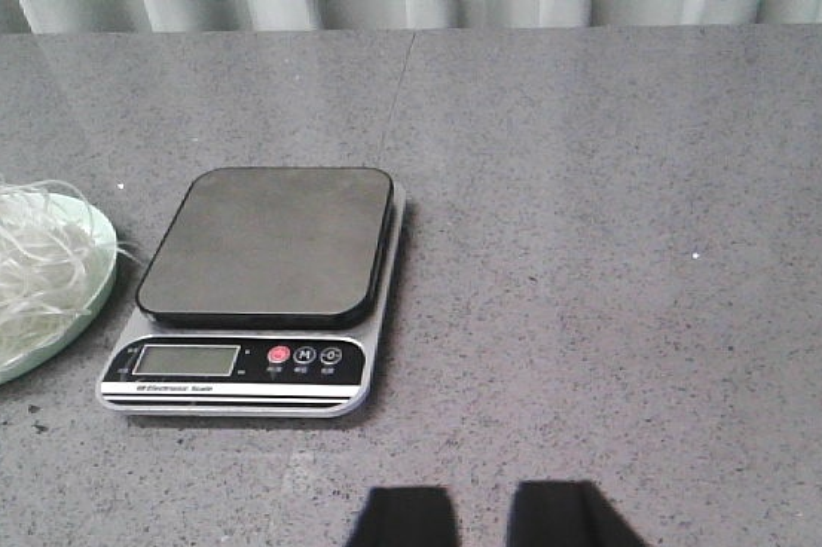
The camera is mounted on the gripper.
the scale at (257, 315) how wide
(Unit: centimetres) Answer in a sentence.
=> The true width of the scale at (257, 315) is 14.3 cm.
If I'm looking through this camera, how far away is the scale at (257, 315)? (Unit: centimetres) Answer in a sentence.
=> The range from the camera to the scale at (257, 315) is 40.9 cm.
